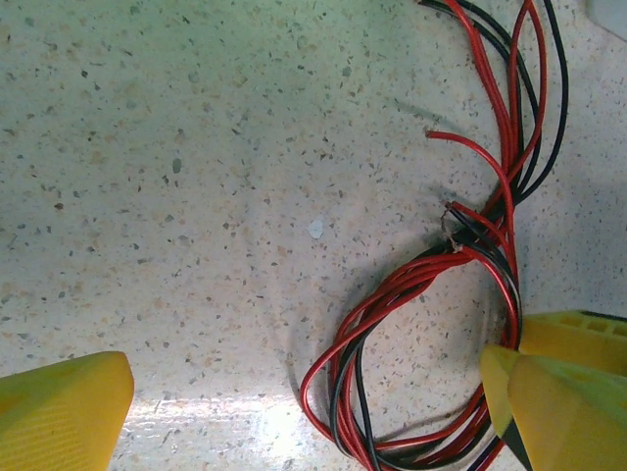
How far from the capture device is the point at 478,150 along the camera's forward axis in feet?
0.65

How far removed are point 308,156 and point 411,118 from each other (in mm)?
60

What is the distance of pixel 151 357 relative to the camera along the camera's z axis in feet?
0.47

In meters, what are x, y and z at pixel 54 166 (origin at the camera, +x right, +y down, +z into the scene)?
(-0.087, -0.023, 0.126)

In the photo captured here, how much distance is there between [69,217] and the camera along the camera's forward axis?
129mm

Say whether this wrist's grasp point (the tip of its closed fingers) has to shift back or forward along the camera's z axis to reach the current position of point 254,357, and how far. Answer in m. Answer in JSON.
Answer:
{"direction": "forward", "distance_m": 0.069}

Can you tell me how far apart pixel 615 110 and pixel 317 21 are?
0.23 meters

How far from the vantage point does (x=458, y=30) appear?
0.19 metres

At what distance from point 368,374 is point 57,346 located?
134 millimetres

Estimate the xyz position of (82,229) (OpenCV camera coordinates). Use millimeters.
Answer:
(-80, -2, 131)

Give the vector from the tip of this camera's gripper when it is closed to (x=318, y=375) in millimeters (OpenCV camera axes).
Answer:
(1, 31, 84)

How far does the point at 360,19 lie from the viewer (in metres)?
0.17

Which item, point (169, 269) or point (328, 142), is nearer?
point (169, 269)

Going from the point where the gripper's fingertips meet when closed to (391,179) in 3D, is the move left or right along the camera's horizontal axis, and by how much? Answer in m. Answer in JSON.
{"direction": "right", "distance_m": 0.036}

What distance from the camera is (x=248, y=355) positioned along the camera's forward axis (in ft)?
0.53

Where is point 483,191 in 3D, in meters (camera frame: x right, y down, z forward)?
(0.095, -0.024, 0.211)

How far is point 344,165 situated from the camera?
17.3cm

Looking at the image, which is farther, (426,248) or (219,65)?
(426,248)

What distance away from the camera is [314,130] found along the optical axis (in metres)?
0.17

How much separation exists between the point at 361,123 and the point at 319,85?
1.01 inches

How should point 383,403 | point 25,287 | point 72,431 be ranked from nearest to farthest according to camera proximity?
point 72,431 < point 25,287 < point 383,403

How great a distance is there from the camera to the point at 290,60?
6.21 inches

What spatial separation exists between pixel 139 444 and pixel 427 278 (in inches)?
5.60

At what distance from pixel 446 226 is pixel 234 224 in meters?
0.11

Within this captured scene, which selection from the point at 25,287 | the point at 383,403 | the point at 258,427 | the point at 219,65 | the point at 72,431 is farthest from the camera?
the point at 383,403

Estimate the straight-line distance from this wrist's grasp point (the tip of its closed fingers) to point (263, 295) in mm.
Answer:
73

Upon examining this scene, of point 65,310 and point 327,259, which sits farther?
point 327,259
